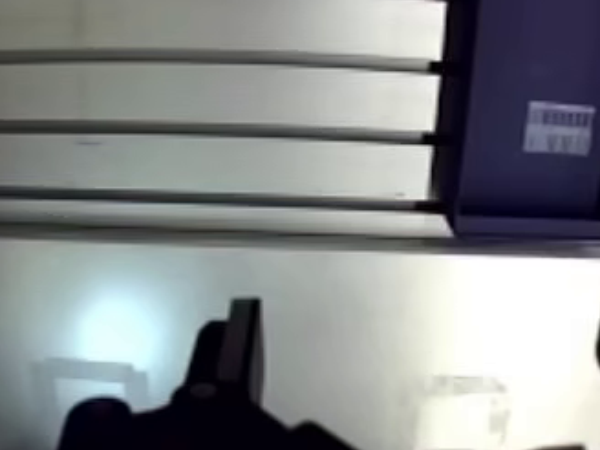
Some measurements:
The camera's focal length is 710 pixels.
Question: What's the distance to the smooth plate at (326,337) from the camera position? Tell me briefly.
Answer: Estimated at 52 cm.

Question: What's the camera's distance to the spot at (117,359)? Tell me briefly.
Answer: The camera is 53 cm from the spot at (117,359).

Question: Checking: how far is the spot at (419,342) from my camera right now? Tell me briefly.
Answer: 53 cm.

